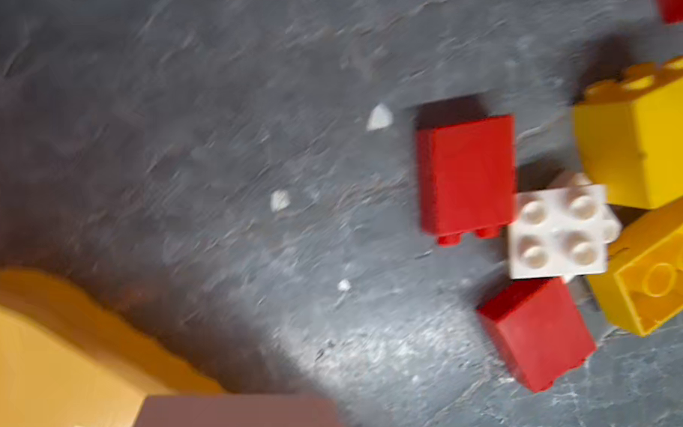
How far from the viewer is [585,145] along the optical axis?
0.765 ft

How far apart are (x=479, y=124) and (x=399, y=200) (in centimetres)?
3.8

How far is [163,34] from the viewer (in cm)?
18.4

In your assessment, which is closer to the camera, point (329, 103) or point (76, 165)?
point (76, 165)

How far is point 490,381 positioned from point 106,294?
0.175 metres

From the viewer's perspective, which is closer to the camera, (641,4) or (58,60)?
(58,60)

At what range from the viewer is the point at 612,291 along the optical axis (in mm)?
231

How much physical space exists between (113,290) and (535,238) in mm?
168

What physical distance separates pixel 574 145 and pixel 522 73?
0.121 ft

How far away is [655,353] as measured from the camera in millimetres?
265

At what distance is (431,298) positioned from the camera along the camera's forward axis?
0.228m

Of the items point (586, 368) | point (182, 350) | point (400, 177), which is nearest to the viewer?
point (182, 350)

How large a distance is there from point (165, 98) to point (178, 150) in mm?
18

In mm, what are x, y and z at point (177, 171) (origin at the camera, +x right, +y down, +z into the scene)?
(-64, -15, 190)

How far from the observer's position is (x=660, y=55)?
24.3 centimetres

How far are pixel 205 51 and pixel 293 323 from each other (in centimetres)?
10.5

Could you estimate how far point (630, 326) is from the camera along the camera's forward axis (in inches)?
9.23

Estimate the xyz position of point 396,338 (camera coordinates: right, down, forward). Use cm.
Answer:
(2.2, 5.2, 22.6)

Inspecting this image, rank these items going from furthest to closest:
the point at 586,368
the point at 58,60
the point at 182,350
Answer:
1. the point at 586,368
2. the point at 182,350
3. the point at 58,60

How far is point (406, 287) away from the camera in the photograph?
0.225 m

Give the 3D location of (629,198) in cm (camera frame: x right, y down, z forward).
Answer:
(10.5, -0.3, 22.2)

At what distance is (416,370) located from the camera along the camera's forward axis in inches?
9.09

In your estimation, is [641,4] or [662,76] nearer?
[662,76]
